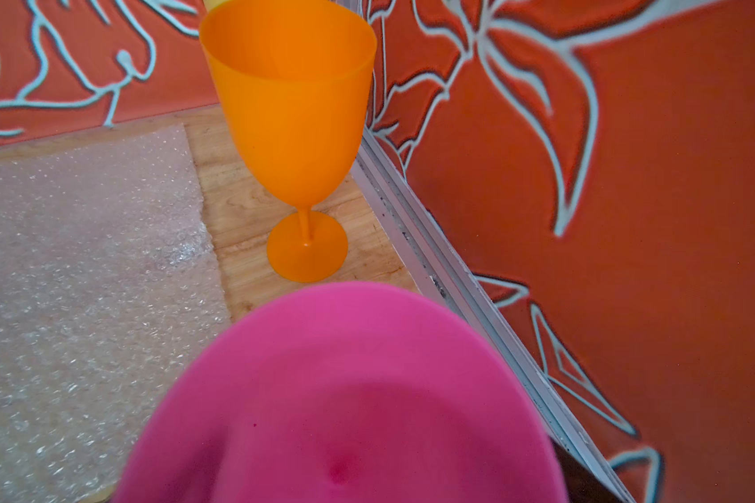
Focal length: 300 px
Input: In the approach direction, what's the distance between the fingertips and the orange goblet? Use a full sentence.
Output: Along the tool axis, the orange goblet sits beyond the tool tip by 149 mm.
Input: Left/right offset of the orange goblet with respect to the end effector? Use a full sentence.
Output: Compared with the fingertips, the orange goblet sits off to the side by 46 mm to the left.
